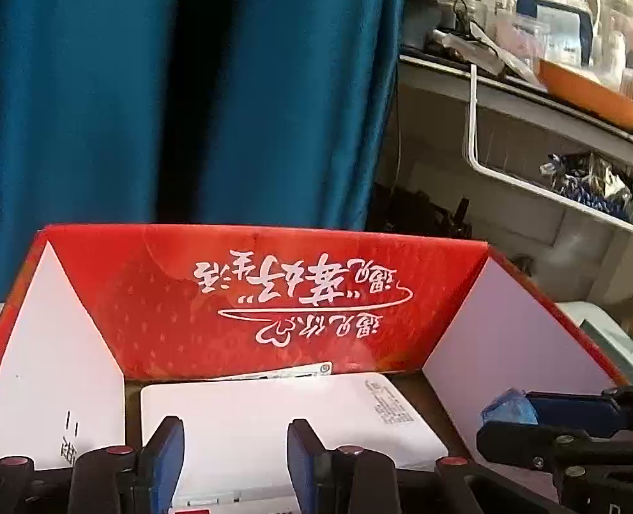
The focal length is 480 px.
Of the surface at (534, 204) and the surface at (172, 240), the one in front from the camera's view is the surface at (172, 240).
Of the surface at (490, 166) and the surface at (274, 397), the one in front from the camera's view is the surface at (274, 397).
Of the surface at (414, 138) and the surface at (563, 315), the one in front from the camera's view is the surface at (563, 315).
